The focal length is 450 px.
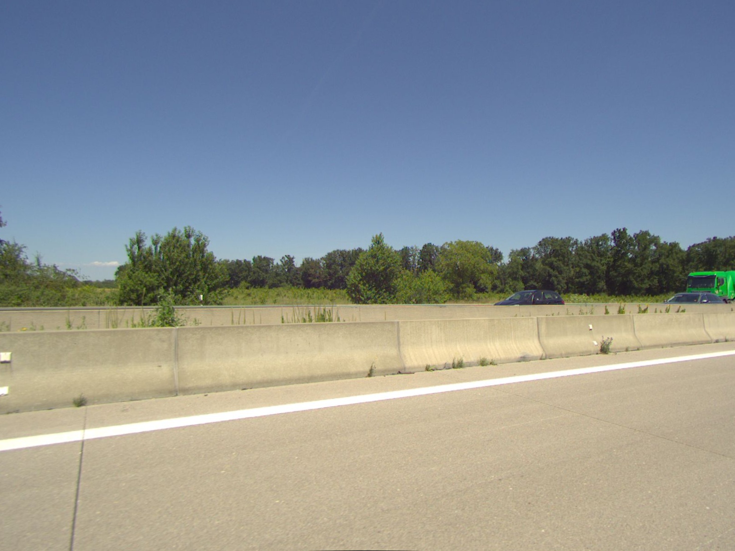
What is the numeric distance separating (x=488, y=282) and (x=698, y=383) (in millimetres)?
72200

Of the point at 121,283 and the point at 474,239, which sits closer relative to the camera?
the point at 121,283

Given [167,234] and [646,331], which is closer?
[646,331]

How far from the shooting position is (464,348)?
8323 mm

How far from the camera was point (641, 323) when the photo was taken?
11498 mm

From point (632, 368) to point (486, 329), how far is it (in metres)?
2.58

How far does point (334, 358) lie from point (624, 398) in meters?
4.03

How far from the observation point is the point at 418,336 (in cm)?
793

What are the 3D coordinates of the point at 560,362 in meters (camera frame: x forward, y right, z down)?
(8.36, 3.57, 1.56)

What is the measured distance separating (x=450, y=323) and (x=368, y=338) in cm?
177

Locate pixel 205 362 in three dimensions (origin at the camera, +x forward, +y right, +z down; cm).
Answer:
(610, -219, 113)

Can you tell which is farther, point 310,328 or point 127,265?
point 127,265

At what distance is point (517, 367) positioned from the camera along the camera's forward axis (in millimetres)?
7892

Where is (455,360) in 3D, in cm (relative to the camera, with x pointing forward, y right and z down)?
(807, 156, 145)

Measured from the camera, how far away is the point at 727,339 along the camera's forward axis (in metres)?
12.6

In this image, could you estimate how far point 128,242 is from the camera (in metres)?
27.9

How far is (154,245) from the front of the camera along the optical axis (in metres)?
28.8

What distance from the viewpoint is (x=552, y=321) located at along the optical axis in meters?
9.74

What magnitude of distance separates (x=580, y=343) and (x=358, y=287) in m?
26.9

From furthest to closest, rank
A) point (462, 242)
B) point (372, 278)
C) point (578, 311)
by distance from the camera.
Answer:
point (462, 242) → point (372, 278) → point (578, 311)

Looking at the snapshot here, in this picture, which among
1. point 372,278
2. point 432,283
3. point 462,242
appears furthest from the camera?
point 462,242

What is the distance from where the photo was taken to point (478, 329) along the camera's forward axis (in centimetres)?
867

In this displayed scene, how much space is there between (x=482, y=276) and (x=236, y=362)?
74925mm
